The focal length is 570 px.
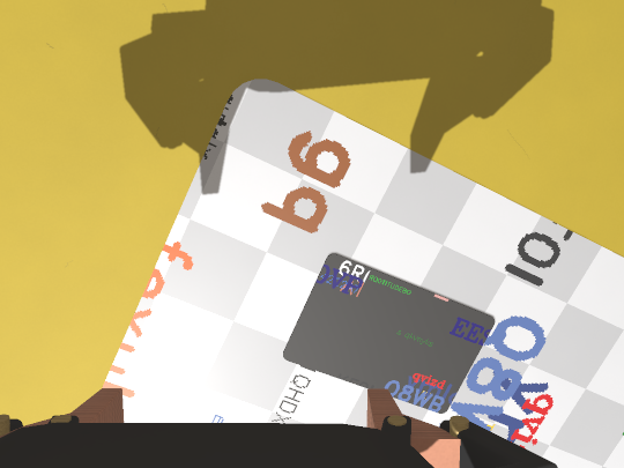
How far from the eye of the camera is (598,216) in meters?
0.254

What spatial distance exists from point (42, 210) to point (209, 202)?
66mm

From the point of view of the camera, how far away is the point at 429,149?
0.782 ft

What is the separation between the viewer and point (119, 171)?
228 millimetres

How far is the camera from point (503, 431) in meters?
0.279

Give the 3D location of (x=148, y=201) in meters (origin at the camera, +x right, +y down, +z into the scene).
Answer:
(-0.066, -0.013, 0.232)

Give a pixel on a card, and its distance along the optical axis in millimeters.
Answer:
[387, 334], 257 millimeters

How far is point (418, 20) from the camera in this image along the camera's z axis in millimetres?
225

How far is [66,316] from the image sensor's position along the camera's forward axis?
0.790ft

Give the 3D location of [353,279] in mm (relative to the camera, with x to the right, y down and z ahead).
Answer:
(18, 20, 249)

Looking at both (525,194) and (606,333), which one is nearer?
(525,194)

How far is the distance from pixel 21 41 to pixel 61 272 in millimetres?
90

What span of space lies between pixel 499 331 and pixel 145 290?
16.1 cm

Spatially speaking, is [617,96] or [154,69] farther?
[617,96]

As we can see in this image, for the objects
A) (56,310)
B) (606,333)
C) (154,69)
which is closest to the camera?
(154,69)

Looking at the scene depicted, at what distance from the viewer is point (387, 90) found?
0.230 meters

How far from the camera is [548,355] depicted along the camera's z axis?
0.886ft

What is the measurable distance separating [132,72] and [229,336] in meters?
0.116
